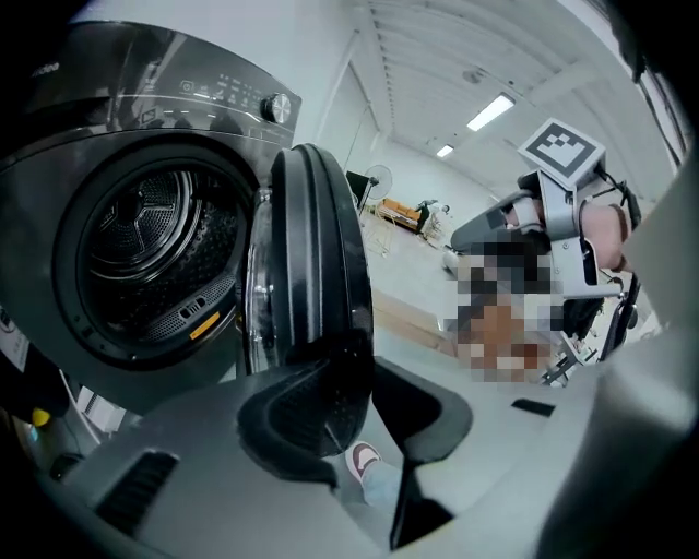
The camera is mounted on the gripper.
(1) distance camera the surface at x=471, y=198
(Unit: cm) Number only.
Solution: 448.4
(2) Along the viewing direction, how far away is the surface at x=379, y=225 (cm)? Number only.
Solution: 431.2
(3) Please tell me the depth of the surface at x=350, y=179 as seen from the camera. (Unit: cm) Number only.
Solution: 250.7
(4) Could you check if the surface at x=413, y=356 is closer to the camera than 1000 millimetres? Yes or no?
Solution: yes
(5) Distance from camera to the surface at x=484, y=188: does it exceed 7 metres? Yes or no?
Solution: no
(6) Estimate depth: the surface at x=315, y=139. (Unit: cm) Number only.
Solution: 144.3
